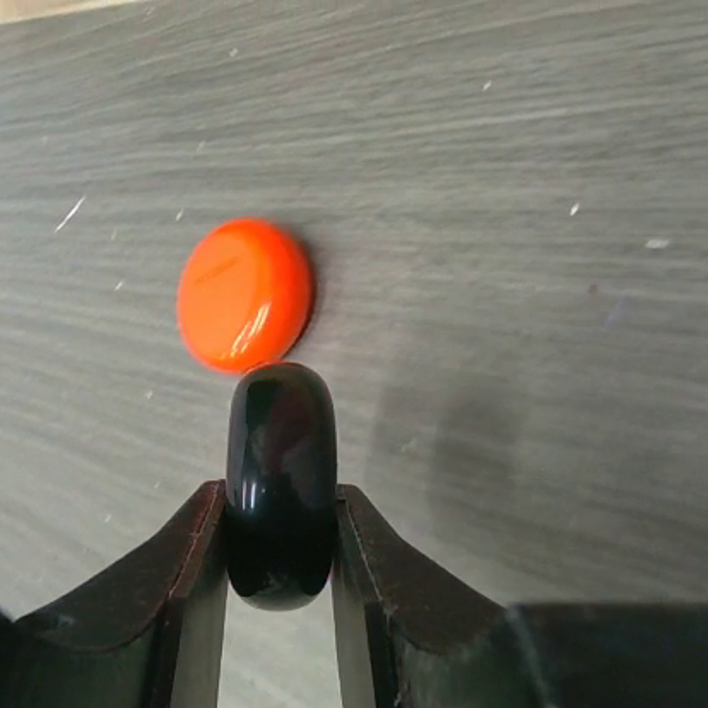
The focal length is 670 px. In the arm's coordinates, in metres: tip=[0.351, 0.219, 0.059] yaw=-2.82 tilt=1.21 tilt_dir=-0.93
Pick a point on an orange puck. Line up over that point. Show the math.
Orange puck: pixel (243, 289)
Going straight down, the gripper lands at: (390, 510)
Offset right in the image ≈ -0.034 m
Offset up in the image ≈ 0.066 m
Image right, in the arm's axes = (cos(yaw), sin(yaw)) = (cos(-2.82), sin(-2.82)) = (-0.949, -0.316)
Image up, in the arm's axes = (-sin(yaw), cos(yaw)) = (0.316, -0.949)
Move = offset right × image right + offset up × image up = -0.034 × (-0.949, -0.316) + 0.066 × (0.316, -0.949) = (0.053, -0.052) m
Goal = tip + move = (0.351, 0.219) + (0.053, -0.052) = (0.404, 0.167) m
Distance to move = √(0.053² + (-0.052)²) = 0.074 m
Lined up to begin with (within 0.02 m)? 0.074 ≥ 0.02, so no
